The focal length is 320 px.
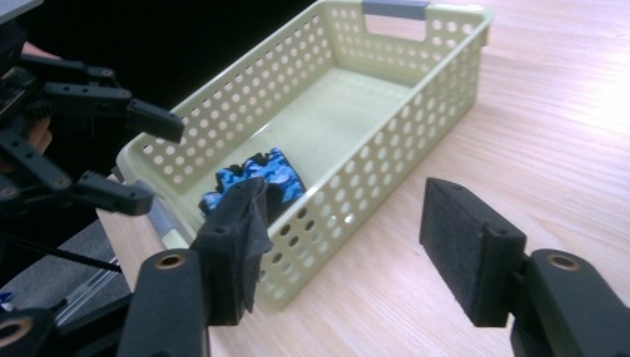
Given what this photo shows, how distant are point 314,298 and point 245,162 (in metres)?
0.15

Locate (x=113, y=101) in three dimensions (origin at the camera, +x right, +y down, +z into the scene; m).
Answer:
(-0.141, -0.054, 0.225)

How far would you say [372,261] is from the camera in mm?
246

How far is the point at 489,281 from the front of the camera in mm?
72

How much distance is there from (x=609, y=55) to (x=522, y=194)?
176 mm

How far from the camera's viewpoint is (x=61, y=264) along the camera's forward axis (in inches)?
53.89

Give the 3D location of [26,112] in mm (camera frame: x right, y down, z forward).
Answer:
(-180, -41, 200)

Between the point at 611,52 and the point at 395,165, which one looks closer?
the point at 395,165

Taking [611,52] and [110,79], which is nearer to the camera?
[110,79]

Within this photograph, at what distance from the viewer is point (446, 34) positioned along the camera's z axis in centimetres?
29.0

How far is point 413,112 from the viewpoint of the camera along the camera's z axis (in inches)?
9.32

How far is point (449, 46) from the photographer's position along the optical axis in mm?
295

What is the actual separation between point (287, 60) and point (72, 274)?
4.728ft

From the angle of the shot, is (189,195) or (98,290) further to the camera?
(98,290)

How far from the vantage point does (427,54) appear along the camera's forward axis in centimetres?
32.2

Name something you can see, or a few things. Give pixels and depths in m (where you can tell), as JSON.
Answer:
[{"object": "glove", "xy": [283, 173], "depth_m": 0.301}, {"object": "grey handle", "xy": [397, 11]}]

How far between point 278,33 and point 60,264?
154.8 cm

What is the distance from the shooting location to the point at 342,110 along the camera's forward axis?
36.7cm
